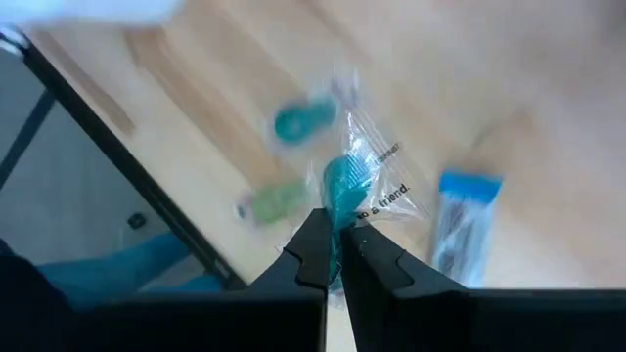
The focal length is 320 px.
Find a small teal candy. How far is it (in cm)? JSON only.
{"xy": [303, 118], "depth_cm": 21.2}
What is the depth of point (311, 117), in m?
0.211
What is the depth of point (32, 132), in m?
1.380
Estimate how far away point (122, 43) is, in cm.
24.8
